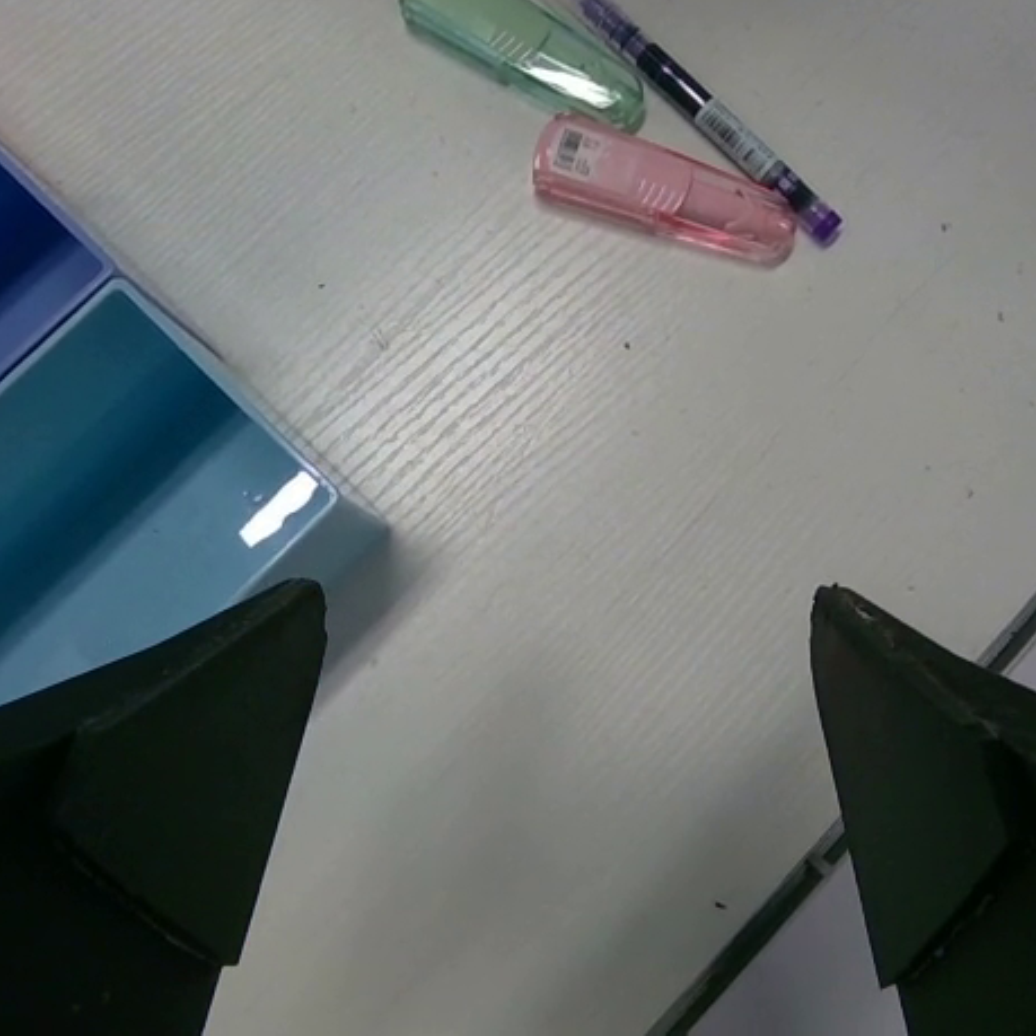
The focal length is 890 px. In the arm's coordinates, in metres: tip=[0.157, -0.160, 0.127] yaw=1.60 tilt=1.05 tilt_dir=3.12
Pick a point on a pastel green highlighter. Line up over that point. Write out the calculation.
Pastel green highlighter: at (459, 3)
Spot straight below the gripper: (546, 622)
Gap right in the image: about -0.031 m
Gap up in the image: about 0.195 m
Image right, in the arm's axes = (cos(yaw), sin(yaw)) = (cos(1.60), sin(1.60)) = (-0.029, 1.000)
Image up, in the arm's axes = (-sin(yaw), cos(yaw)) = (-1.000, -0.029)
Move = gap right * image right + gap up * image up = -0.031 * (-0.029, 1.000) + 0.195 * (-1.000, -0.029) = (-0.194, -0.037) m
New position = tip + move = (0.157, -0.160) + (-0.194, -0.037) = (-0.037, -0.197) m
Distance to move = sqrt((-0.194)^2 + (-0.037)^2) = 0.197 m
Already lined up (within 0.02 m)? 0.197 >= 0.02, so no
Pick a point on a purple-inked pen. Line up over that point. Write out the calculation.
Purple-inked pen: at (619, 25)
Spot straight below the gripper: (546, 622)
Gap right in the image: about 0.021 m
Gap up in the image: about 0.193 m
Image right, in the arm's axes = (cos(yaw), sin(yaw)) = (cos(1.60), sin(1.60)) = (-0.029, 1.000)
Image up, in the arm's axes = (-sin(yaw), cos(yaw)) = (-1.000, -0.029)
Move = gap right * image right + gap up * image up = 0.021 * (-0.029, 1.000) + 0.193 * (-1.000, -0.029) = (-0.194, 0.015) m
New position = tip + move = (0.157, -0.160) + (-0.194, 0.015) = (-0.037, -0.145) m
Distance to move = sqrt((-0.194)^2 + 0.015^2) = 0.195 m
Already lined up (within 0.02 m)? 0.195 >= 0.02, so no
